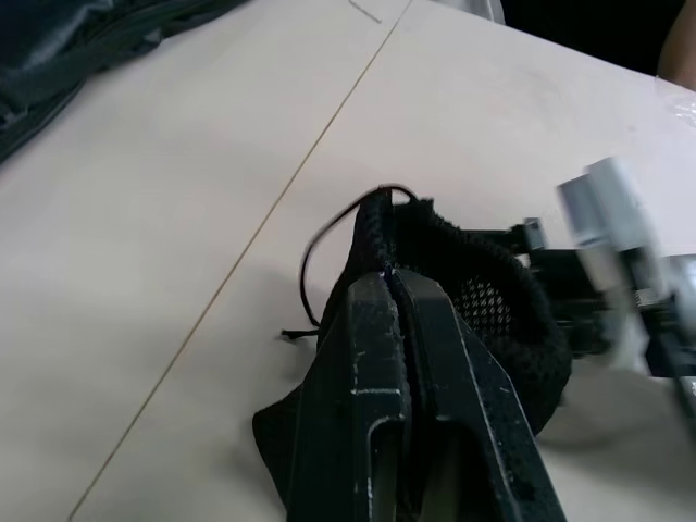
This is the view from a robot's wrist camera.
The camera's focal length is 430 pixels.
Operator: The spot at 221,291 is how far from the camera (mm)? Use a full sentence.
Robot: The spot at 221,291 has a depth from the camera of 244 mm.
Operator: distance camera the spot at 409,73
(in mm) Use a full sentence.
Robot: The spot at 409,73 appears at a camera distance of 427 mm.
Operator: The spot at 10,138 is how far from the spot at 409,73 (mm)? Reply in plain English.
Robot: Straight-line distance, the spot at 409,73 to the spot at 10,138: 336 mm.
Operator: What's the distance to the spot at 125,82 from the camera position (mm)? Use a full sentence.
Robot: The camera is separated from the spot at 125,82 by 341 mm.
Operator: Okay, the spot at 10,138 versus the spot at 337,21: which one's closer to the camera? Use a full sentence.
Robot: For the spot at 10,138 versus the spot at 337,21, closer to the camera is the spot at 10,138.
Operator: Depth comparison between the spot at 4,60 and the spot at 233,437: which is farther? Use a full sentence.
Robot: Out of the spot at 4,60 and the spot at 233,437, the one further from the camera is the spot at 4,60.
